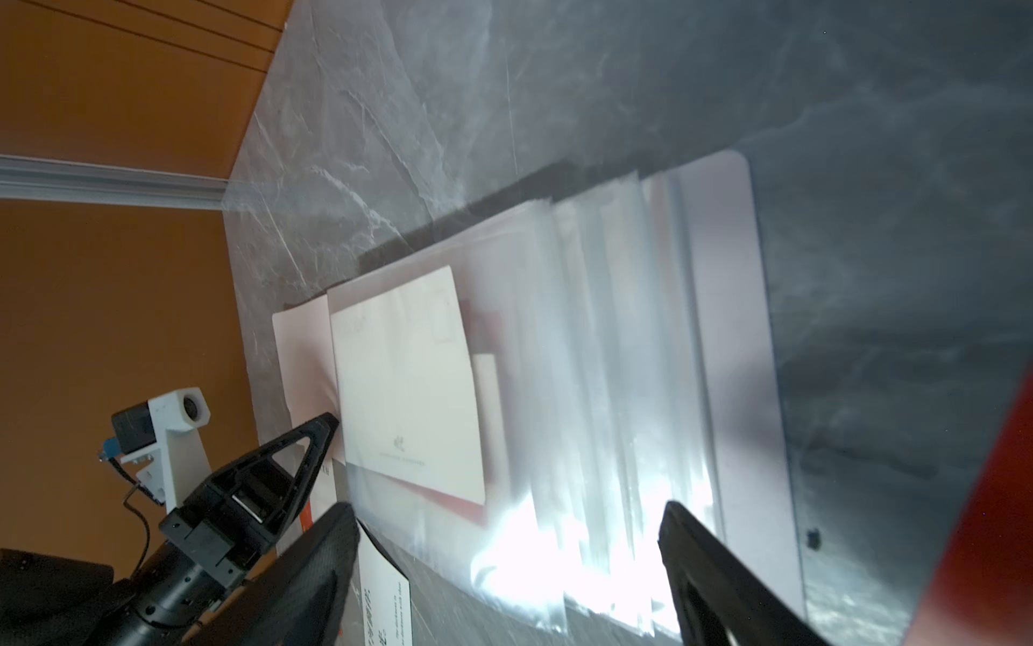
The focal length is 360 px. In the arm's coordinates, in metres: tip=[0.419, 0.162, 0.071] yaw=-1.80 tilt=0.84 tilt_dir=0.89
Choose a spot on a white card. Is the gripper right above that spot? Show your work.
White card: pixel (410, 427)
Where the gripper would land: (610, 450)
Error right in the image ~ -0.096 m
Error up in the image ~ -0.014 m (as if seen from straight overhead; perspective puts the point's pixel above the landing spot)
Image right, in the arm's axes = (cos(yaw), sin(yaw)) = (cos(-1.80), sin(-1.80)) = (-0.227, -0.974)
Image up, in the arm's axes = (-sin(yaw), cos(yaw)) = (0.974, -0.227)
Move = error right * image right + error up * image up = -0.096 * (-0.227, -0.974) + (-0.014) * (0.974, -0.227) = (0.008, 0.097) m
New position = tip + move = (0.419, 0.162) + (0.008, 0.097) = (0.427, 0.259) m
Length of the move = sqrt(0.008**2 + 0.097**2) = 0.097 m
Lined up (within 0.02 m)? 0.097 >= 0.02, so no
